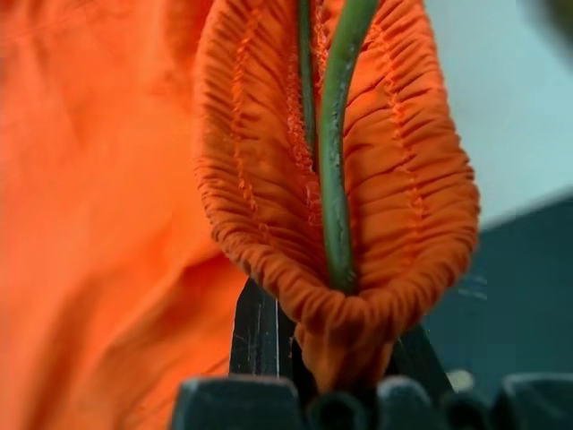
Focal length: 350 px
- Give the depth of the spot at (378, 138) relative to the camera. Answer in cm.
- 7.5 centimeters
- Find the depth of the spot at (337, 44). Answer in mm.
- 65 millimeters
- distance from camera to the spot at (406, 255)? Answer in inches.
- 2.7 inches
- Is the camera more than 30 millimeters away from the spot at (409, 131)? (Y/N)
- Y
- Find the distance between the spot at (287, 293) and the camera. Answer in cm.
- 6.1 centimeters
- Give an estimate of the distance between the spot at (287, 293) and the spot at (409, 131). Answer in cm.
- 4.1 centimeters
